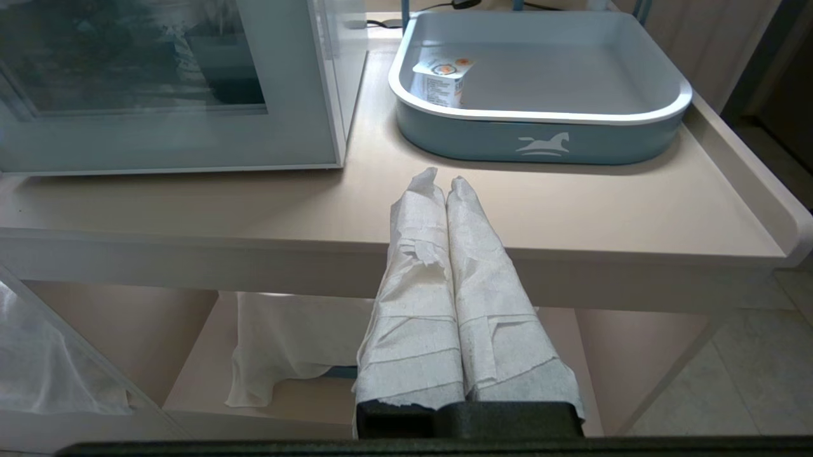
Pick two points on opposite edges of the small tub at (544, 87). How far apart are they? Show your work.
True size ≈ 34.1 cm
Edge pixels: (391, 87), (690, 87)
Apparent size = 690 - 391 = 299 px
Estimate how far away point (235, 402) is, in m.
0.791
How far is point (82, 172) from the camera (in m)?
0.456
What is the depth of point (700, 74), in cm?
92.9
